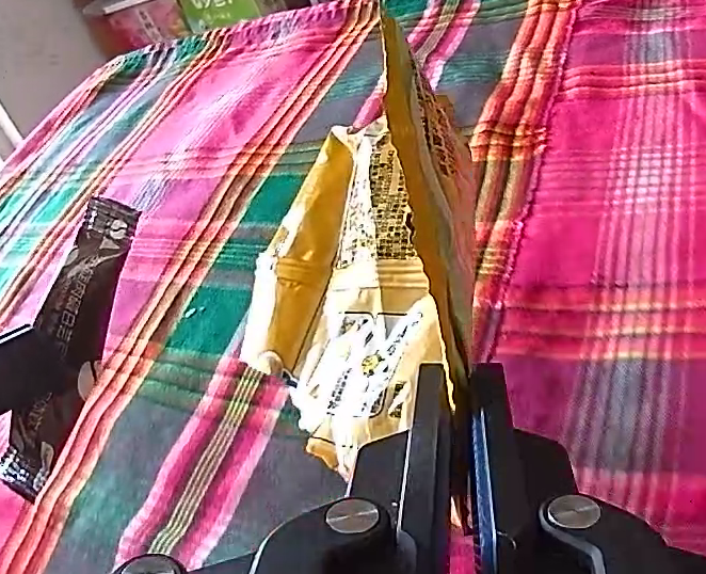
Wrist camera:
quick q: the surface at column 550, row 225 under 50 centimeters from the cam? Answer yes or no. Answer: yes
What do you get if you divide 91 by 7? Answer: It's 13
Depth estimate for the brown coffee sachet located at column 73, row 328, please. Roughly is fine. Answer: 18 centimeters
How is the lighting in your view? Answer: Bright light falls across the scene, washing out some parts in glare.
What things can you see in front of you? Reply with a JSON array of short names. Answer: ["plaid cloth", "yellow packet", "dark brown packet", "black gripper jaws", "containers in the background"]
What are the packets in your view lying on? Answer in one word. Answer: Cloth
